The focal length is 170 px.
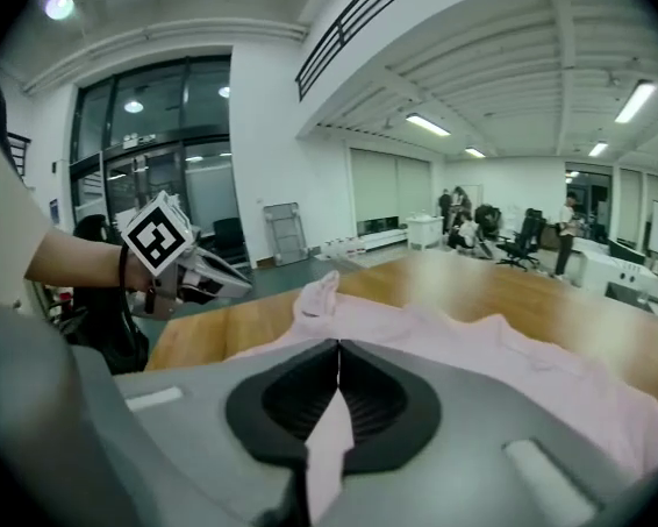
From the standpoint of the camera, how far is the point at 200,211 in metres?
2.75

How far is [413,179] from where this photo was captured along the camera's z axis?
480.8 cm

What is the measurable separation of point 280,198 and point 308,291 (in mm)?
3076

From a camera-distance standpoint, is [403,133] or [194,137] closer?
[194,137]

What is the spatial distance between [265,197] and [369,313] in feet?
10.46

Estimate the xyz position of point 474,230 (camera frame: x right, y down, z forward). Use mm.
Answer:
(3173, -682, 3071)

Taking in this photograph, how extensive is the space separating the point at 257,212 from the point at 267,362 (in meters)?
3.32

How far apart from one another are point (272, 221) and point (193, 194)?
1.57 m

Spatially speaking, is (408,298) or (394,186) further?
(394,186)

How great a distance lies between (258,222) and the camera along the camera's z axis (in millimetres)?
3046

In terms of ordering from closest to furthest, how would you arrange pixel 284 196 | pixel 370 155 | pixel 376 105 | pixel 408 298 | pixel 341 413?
pixel 341 413 < pixel 408 298 < pixel 376 105 < pixel 284 196 < pixel 370 155

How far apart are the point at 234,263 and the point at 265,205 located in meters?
1.22

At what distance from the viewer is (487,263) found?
0.50 m

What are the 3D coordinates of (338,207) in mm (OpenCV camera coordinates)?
(211, -1222, 3713)

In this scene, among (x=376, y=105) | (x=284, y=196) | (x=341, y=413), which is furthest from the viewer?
(x=284, y=196)

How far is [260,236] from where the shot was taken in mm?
3126

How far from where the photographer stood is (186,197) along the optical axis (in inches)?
99.91

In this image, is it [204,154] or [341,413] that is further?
[204,154]

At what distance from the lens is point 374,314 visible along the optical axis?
338 millimetres

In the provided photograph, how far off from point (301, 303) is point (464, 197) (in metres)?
5.15

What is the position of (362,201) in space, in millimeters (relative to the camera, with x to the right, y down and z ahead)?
(819, -1536, 4155)

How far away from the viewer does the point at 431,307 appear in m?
0.30

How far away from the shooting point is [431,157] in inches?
185.81
